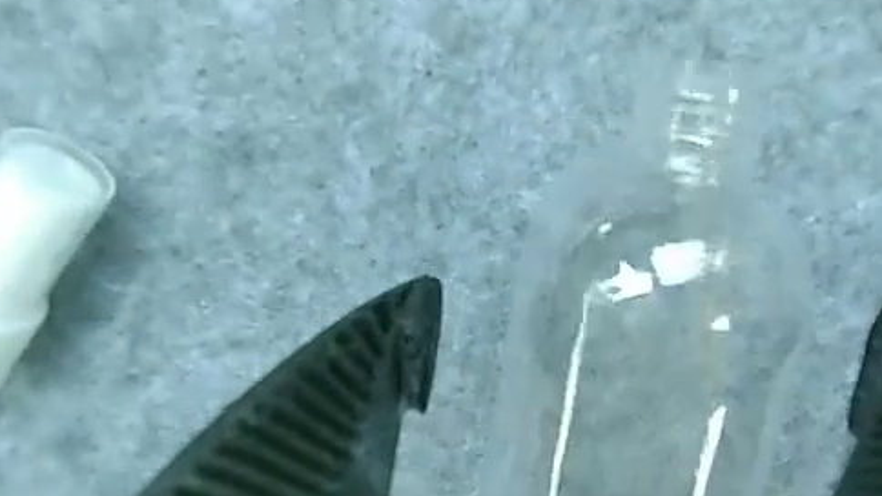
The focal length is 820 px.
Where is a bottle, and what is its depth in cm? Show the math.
Location: (651, 343)
Endpoints: (512, 306), (793, 370)
Apparent size = √((793 − 512)² + (370 − 306)²) = 288 px
Actual size ≈ 5.2 cm
Depth = focal length × actual size ÷ apparent size = 820 × 5.2 ÷ 288 = 14.8 cm
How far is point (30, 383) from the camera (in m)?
0.14
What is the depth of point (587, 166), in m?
0.14
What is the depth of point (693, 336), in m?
0.14
